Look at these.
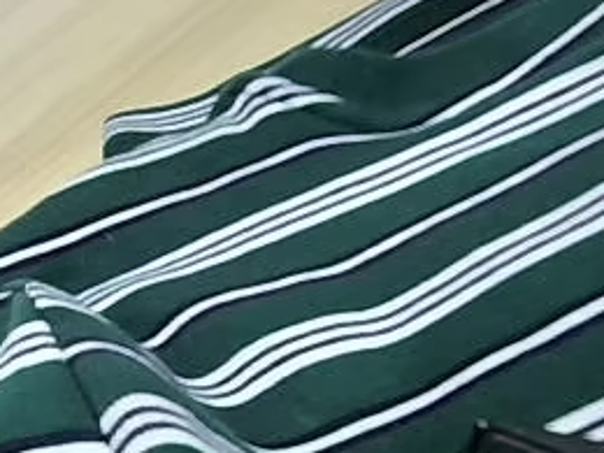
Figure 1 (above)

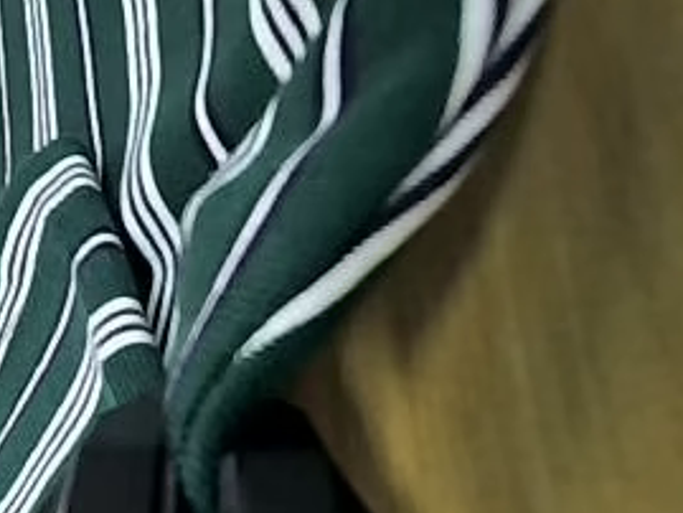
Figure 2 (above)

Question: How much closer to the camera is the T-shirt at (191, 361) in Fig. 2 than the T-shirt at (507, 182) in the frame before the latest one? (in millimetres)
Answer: 84 millimetres.

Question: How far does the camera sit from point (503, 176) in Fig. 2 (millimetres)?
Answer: 101 millimetres.

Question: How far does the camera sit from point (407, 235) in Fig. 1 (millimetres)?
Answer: 159 millimetres.

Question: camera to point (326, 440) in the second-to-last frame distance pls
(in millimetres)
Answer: 121 millimetres.

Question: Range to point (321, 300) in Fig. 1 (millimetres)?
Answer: 149 millimetres.

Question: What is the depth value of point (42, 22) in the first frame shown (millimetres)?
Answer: 419 millimetres.

